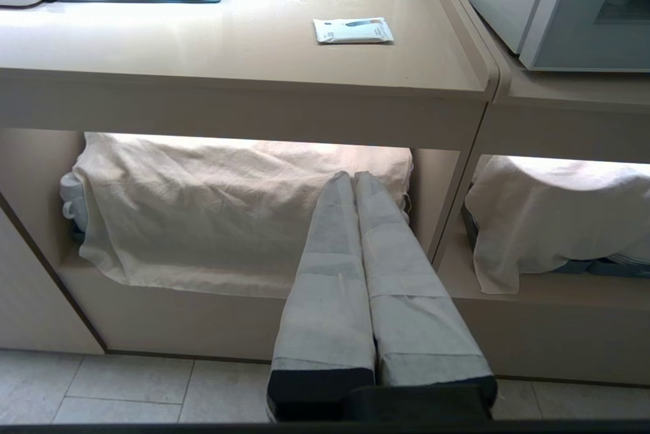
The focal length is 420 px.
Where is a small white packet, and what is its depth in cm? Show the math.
Pixel: (346, 30)
Endpoints: (315, 32), (388, 29)
Apparent span = sqrt((388 - 315)^2 + (32 - 29)^2) = 73 px
Physical span ≈ 12.0 cm
Distance from the camera = focal length * physical span / apparent span = 420 * 12.0 / 73 = 69.0 cm
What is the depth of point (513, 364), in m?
1.109
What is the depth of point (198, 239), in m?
0.926
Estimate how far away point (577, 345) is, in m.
1.020
